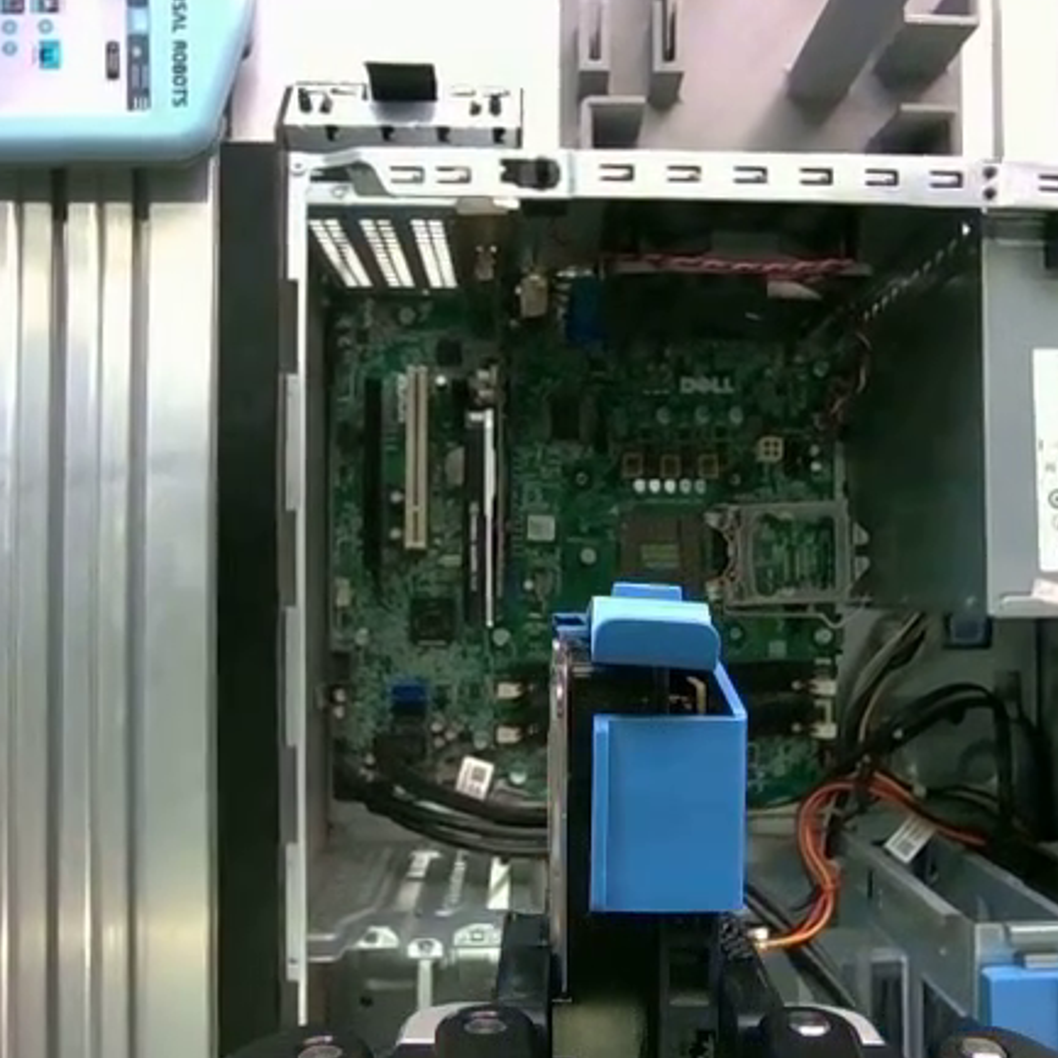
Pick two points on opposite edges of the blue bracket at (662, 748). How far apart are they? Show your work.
Real span ≈ 2.0 cm
Opposite edges: (592, 748), (744, 748)
Apparent span = 744 - 592 = 152 px
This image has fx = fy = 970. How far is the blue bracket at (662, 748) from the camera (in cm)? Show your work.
Depth = focal length · real span / apparent span = 970 · 2.0 / 152 = 12.8 cm
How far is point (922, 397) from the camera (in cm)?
38.7
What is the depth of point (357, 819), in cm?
46.7
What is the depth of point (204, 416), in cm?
48.1
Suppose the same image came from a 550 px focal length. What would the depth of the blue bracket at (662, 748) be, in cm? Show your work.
Depth = focal length · real span / apparent span = 550 · 2.0 / 152 = 7.2 cm
